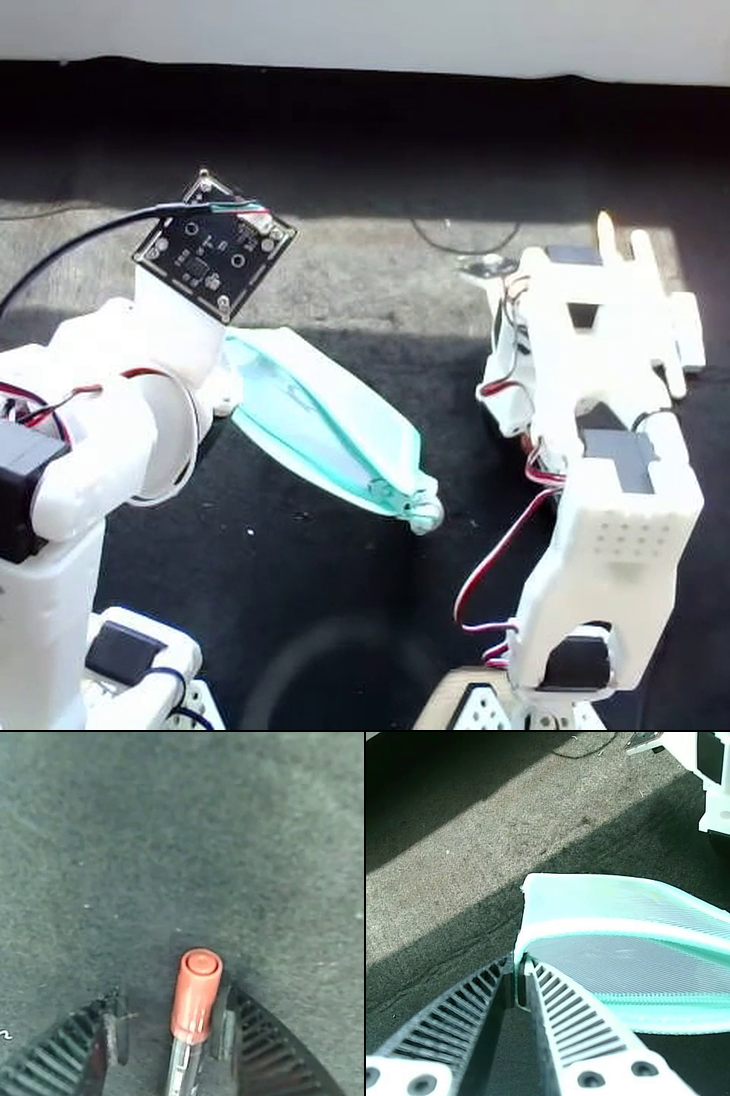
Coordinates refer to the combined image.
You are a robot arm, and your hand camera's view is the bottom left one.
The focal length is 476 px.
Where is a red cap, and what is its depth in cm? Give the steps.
Pixel: (195, 989)
Opposite edges: (174, 991), (215, 1000)
Size in pixels = sqrt((215 - 174)**2 + (1000 - 991)**2) = 42 px
Physical size ~ 1.1 cm
Distance from the camera = focal length * physical size / size in pixels = 476 * 1.1 / 42 = 12.5 cm
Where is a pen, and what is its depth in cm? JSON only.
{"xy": [179, 1079], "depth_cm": 14.3}
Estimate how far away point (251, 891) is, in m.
0.105
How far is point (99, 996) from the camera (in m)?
0.136
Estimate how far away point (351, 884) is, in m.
0.100
